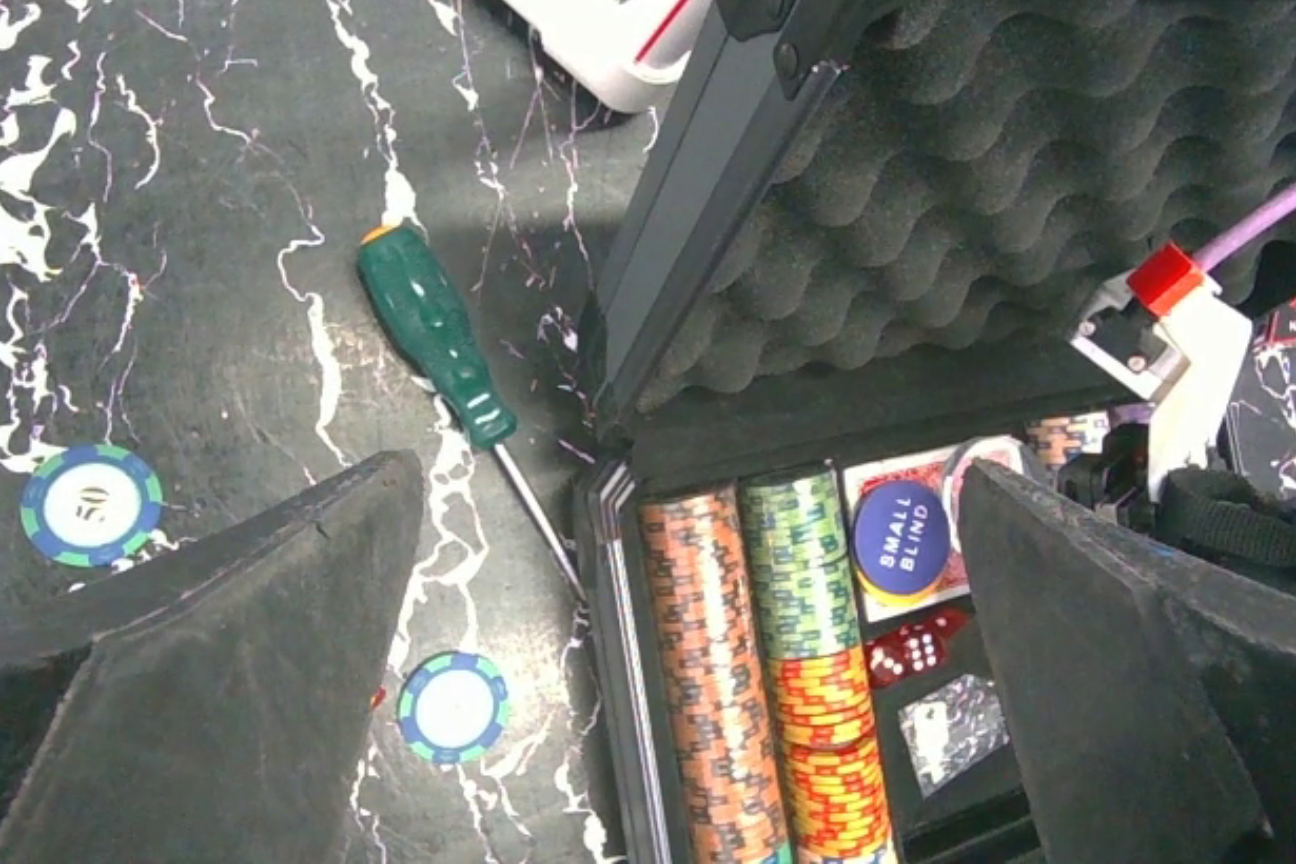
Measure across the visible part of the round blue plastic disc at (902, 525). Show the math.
Real size ≈ 4.8 cm
Opposite edges: (902, 481), (902, 597)
Size in pixels = 597 - 481 = 116 px
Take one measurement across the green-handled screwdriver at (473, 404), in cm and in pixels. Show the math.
Real size ≈ 16.0 cm
Opposite edges: (377, 231), (582, 601)
Size in pixels = √((582 - 377)² + (601 - 231)²) = 423 px
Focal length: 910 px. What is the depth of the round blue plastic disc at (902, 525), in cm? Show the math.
Depth = focal length × real size / size in pixels = 910 × 4.8 / 116 = 37.7 cm
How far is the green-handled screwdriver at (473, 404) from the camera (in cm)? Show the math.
Depth = focal length × real size / size in pixels = 910 × 16.0 / 423 = 34.4 cm
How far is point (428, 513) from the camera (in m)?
0.34
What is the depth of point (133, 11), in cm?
31.9
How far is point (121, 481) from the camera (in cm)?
30.2
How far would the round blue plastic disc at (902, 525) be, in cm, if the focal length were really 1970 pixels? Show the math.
Depth = focal length × real size / size in pixels = 1970 × 4.8 / 116 = 81.5 cm
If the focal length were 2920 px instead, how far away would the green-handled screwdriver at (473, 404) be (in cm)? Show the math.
Depth = focal length × real size / size in pixels = 2920 × 16.0 / 423 = 110.4 cm
